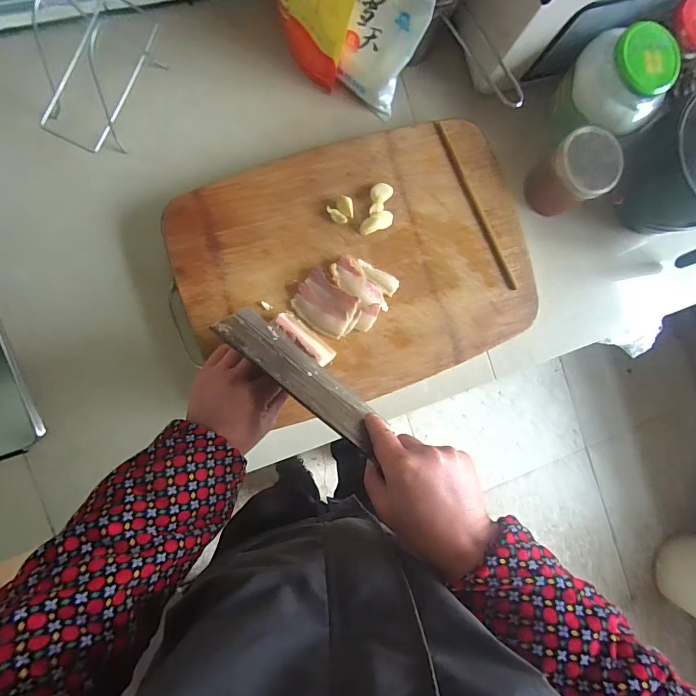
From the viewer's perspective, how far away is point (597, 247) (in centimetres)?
60.8

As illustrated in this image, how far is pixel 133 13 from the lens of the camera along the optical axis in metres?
0.51

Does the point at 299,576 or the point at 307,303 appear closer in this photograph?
the point at 299,576

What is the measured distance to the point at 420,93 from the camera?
0.62 m

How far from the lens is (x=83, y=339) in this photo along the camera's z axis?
49.9cm

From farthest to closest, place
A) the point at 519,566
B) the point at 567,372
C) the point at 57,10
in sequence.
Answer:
1. the point at 567,372
2. the point at 57,10
3. the point at 519,566

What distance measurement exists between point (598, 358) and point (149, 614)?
1.49 m

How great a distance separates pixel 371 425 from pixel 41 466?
39.4cm

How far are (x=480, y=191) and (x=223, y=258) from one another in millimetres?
338

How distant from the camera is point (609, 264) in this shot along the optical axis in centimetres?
61.4

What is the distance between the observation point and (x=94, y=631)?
0.925ft

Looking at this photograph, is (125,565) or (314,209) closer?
(125,565)

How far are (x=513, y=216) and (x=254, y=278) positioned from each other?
344 millimetres

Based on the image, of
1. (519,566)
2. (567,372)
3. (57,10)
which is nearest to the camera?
(519,566)

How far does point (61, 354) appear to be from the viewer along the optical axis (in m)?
0.49

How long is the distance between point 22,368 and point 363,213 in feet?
1.41

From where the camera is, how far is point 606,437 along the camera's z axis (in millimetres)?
1447

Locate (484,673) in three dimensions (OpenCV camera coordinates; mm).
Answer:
(73, 176, 219)

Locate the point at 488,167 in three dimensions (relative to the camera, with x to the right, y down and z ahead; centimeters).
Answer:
(18.4, -23.5, 55.6)

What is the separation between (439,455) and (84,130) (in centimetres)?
53.3

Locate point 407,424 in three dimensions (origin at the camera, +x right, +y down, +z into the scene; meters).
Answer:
(0.190, 0.244, 1.322)

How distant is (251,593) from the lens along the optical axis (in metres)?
0.29
